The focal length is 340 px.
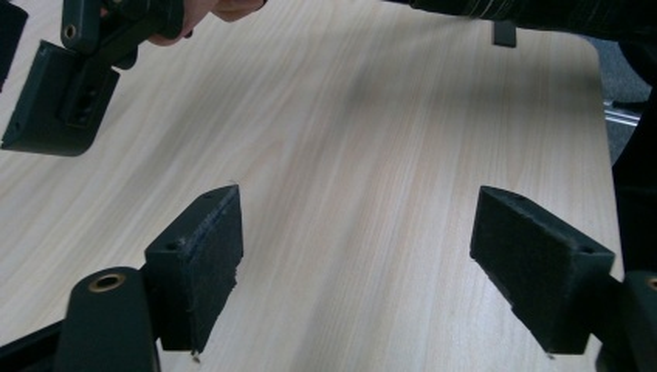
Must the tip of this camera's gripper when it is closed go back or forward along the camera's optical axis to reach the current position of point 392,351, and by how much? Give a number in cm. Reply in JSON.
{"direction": "forward", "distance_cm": 6.8}

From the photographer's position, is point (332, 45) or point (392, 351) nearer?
point (392, 351)

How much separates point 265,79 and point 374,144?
11.7 centimetres

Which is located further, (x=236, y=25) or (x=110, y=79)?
(x=236, y=25)

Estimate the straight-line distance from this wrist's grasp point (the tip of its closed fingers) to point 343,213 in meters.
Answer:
0.11

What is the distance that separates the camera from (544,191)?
0.23 metres

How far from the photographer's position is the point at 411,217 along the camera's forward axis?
0.732ft

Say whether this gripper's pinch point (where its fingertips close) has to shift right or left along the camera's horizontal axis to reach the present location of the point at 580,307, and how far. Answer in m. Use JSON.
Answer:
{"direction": "right", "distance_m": 0.043}

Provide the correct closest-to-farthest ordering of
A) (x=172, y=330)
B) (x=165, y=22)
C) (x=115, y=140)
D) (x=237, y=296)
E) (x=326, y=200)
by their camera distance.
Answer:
(x=172, y=330) → (x=165, y=22) → (x=237, y=296) → (x=326, y=200) → (x=115, y=140)

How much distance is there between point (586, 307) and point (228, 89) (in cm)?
28.4

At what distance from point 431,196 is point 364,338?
10.4cm

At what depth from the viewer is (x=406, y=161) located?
0.25m

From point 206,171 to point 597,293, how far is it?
230 mm

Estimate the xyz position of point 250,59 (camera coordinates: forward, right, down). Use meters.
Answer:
(0.311, -0.073, -0.117)

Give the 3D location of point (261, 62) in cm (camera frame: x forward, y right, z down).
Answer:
(30.9, -6.2, -11.4)

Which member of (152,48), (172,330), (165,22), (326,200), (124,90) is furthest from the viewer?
(152,48)

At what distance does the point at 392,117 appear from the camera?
0.888 feet

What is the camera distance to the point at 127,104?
282mm

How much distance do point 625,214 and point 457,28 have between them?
0.23 meters

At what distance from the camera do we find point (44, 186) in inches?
9.42

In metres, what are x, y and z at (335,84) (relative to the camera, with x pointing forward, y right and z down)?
(0.292, 0.006, -0.088)

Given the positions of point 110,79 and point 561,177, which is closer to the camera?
point 110,79

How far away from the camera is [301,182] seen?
23.9 centimetres

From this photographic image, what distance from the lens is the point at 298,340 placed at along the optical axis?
0.18m

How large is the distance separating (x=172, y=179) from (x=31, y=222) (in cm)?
9.4

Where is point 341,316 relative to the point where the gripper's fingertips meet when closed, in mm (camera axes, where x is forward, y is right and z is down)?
(77, -2, 67)

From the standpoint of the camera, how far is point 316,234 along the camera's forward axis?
0.712ft
